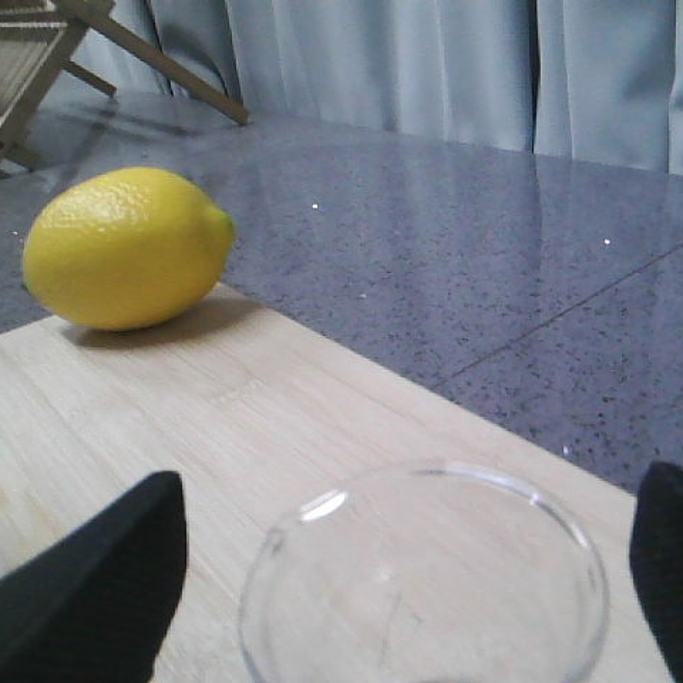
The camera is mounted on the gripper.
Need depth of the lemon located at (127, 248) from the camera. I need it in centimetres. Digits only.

27

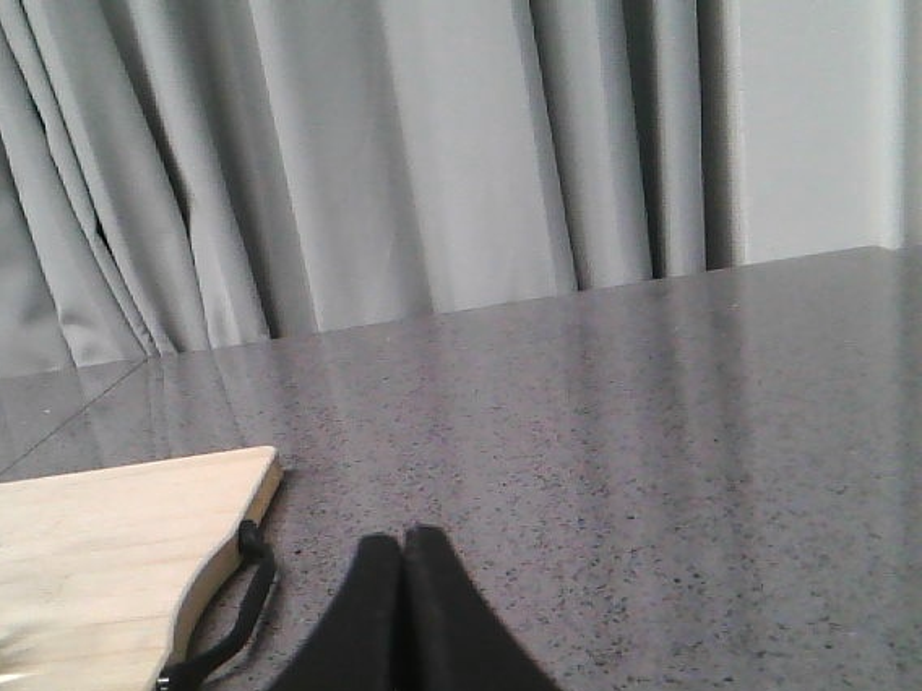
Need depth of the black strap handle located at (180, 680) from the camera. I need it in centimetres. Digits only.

27

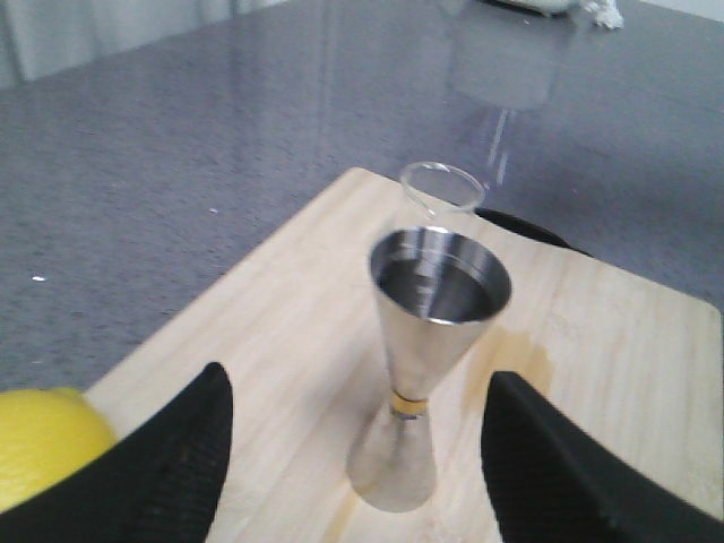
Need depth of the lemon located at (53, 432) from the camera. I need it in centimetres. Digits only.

18

